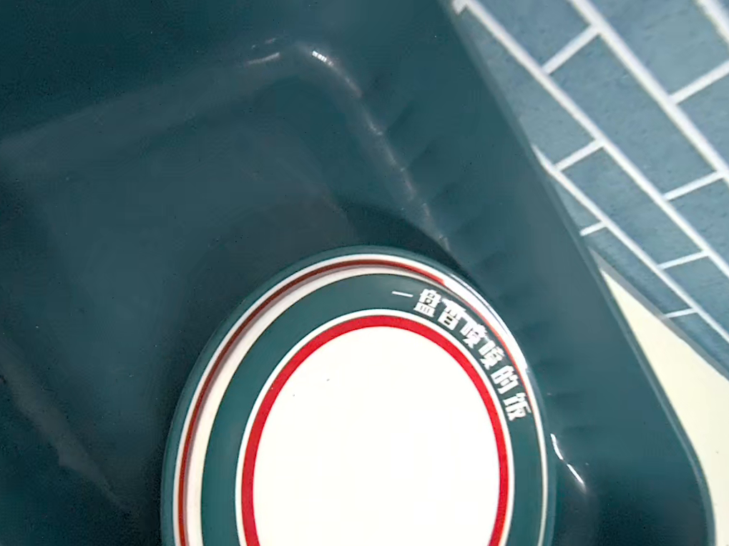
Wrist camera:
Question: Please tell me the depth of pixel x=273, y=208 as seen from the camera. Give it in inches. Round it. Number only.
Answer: 10

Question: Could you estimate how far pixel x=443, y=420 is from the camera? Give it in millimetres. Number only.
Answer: 244

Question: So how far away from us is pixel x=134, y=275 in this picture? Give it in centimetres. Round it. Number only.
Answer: 21

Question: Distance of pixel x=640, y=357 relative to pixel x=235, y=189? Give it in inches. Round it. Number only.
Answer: 9

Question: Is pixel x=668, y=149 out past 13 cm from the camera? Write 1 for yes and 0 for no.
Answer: 1

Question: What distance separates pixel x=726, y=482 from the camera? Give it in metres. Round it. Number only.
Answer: 0.38

